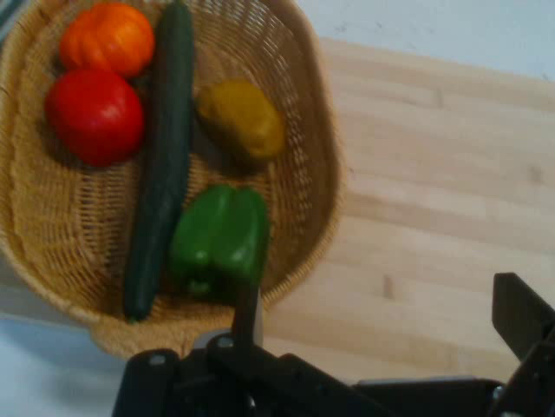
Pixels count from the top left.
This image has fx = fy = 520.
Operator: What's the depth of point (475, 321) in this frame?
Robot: 17.5 in
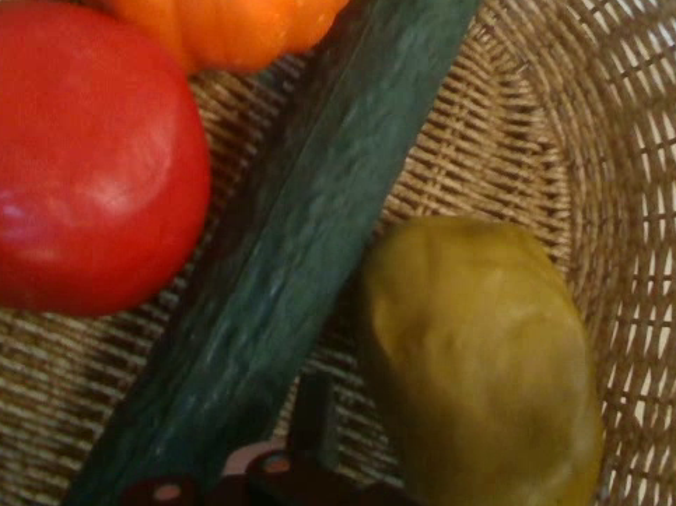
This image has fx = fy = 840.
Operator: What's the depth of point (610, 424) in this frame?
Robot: 10.0 in
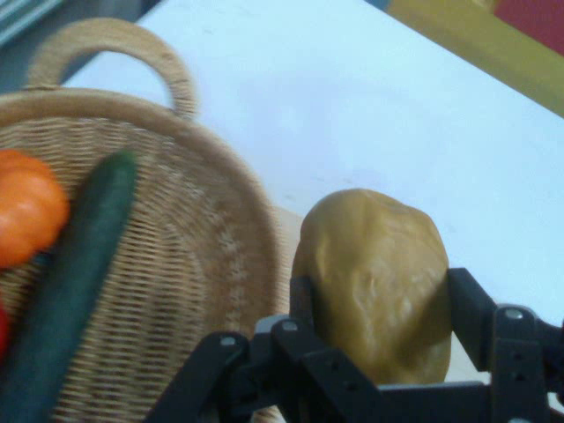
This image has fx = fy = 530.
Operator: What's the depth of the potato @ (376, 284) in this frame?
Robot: 6.5 in
